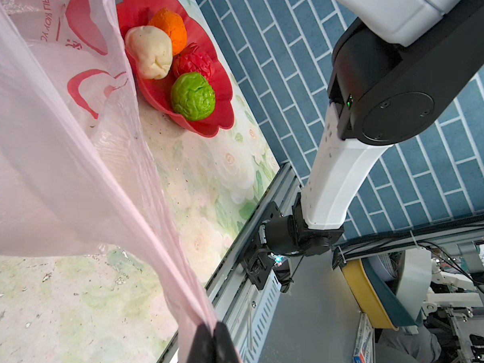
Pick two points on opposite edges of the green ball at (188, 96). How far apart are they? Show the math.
Actual span ≈ 7.0 cm
Opposite edges: (171, 96), (215, 96)
Apparent span = 215 - 171 = 44 px
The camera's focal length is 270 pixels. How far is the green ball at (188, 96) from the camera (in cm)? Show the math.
Distance from the camera = focal length · actual span / apparent span = 270 · 7.0 / 44 = 43.0 cm
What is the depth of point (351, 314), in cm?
77.4
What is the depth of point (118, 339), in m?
0.272
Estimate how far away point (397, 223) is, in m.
0.719
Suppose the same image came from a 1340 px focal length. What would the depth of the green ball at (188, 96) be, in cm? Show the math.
Distance from the camera = focal length · actual span / apparent span = 1340 · 7.0 / 44 = 213.2 cm
